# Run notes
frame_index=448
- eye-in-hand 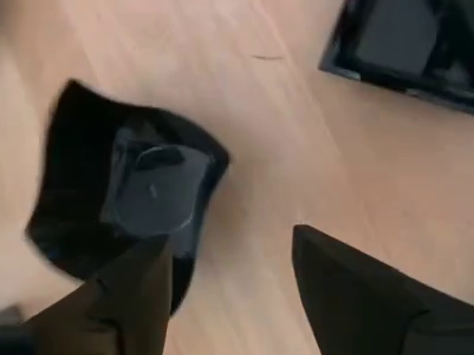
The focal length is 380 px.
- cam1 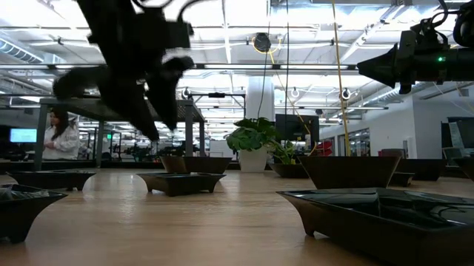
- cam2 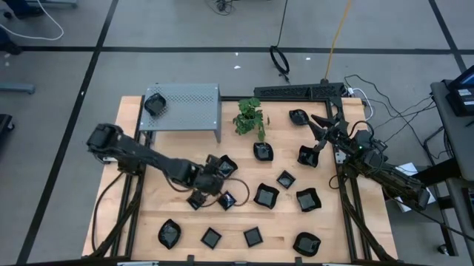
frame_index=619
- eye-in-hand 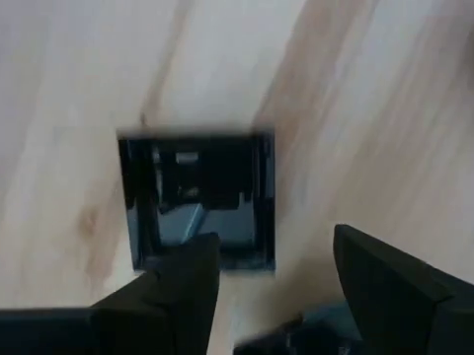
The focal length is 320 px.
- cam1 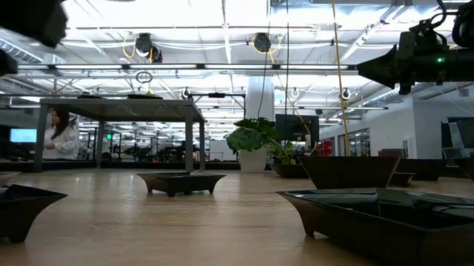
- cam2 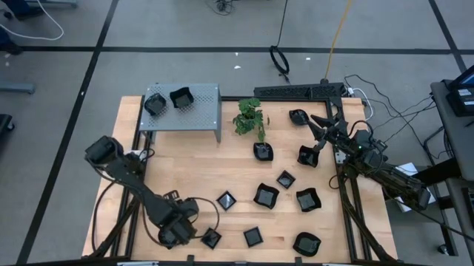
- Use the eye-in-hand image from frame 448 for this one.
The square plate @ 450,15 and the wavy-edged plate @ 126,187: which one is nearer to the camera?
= square plate
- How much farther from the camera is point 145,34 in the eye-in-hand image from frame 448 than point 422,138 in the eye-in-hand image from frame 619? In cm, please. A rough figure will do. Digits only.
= 5
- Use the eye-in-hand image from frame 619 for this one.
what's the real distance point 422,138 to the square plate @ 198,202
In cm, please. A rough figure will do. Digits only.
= 10
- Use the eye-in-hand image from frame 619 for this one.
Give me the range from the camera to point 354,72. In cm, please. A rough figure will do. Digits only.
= 13
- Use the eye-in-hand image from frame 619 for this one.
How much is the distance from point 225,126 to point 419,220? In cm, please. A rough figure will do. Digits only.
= 10
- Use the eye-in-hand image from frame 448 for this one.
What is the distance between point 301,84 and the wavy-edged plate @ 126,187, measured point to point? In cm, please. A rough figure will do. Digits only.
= 9
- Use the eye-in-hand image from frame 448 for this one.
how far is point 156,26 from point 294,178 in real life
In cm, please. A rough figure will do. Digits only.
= 10
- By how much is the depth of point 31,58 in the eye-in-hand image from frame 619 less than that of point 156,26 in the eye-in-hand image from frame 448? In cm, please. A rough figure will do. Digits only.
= 4
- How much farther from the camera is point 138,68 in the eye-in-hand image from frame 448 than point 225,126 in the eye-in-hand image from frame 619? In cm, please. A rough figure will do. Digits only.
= 4
